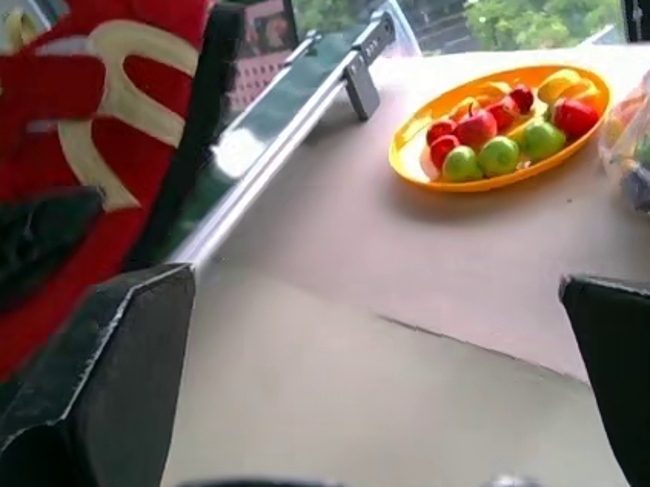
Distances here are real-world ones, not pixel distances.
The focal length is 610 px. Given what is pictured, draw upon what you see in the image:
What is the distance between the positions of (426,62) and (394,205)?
30.2 centimetres

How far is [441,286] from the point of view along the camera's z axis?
411mm

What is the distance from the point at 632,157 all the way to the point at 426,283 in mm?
154

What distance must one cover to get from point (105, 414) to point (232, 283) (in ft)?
1.485

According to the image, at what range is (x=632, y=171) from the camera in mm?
372

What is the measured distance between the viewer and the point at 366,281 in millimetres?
448

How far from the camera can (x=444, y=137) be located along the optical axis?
51.4cm

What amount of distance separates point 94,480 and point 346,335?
1.161ft

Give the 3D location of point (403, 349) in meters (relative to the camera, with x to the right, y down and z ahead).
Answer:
(0.049, 0.067, 0.380)

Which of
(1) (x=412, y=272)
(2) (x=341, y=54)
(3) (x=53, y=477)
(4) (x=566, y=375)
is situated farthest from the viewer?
(2) (x=341, y=54)

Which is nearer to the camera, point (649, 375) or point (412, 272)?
point (649, 375)

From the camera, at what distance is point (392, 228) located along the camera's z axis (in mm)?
486

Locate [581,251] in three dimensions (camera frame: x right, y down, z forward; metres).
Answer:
(0.164, 0.005, 0.383)

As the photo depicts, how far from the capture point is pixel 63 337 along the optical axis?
0.229ft

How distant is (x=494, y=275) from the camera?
399 mm

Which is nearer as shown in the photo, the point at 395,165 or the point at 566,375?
the point at 566,375

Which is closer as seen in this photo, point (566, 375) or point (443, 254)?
point (566, 375)

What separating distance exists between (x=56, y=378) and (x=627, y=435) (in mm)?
74

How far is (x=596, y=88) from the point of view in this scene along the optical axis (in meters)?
0.497

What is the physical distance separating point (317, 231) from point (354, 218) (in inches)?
1.34

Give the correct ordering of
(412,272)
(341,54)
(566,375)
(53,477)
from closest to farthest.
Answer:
(53,477) < (566,375) < (412,272) < (341,54)

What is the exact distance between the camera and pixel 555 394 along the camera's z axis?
1.025 feet

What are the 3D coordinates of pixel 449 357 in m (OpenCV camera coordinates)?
(0.075, 0.068, 0.361)
